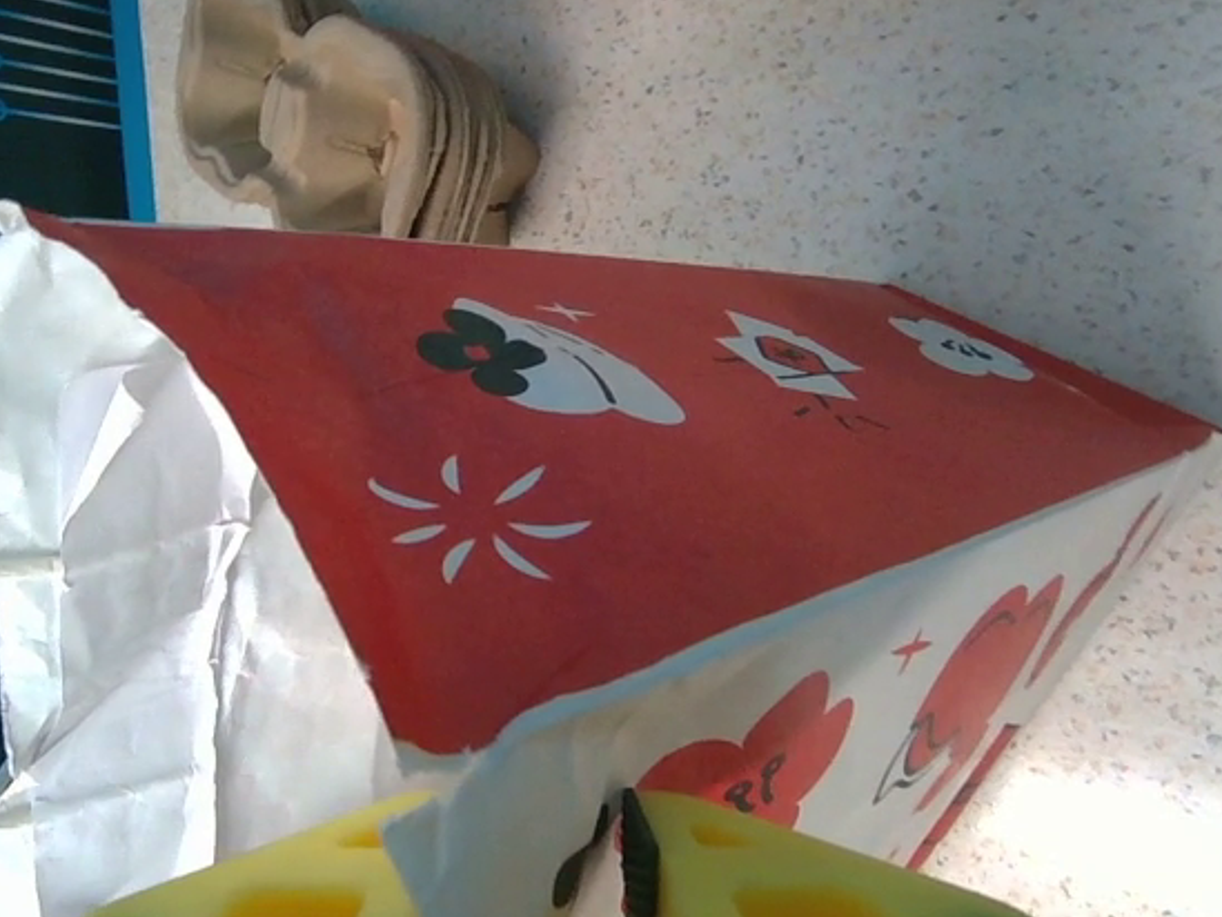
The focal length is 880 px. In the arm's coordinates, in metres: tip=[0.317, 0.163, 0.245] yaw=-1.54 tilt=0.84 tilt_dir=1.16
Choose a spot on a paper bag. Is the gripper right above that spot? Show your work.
Paper bag: at (755, 541)
Where the gripper would land: (1104, 541)
Error right in the image ≈ 0.006 m, after correcting for the viewing angle (in raw pixels, the point is left of the landing spot)
Error up in the image ≈ 0.028 m
Image right, in the arm's axes = (cos(yaw), sin(yaw)) = (cos(-1.54), sin(-1.54)) = (0.031, -1.000)
Image up, in the arm's axes = (-sin(yaw), cos(yaw)) = (1.000, 0.031)
Move = error right · image right + error up · image up = 0.006 · (0.031, -1.000) + 0.028 · (1.000, 0.031) = (0.028, -0.005) m
Goal = tip + move = (0.317, 0.163) + (0.028, -0.005) = (0.345, 0.158) m
Distance to move = √(0.028² + (-0.005)²) = 0.028 m
Lined up (within 0.02 m)? 0.028 ≥ 0.02, so no
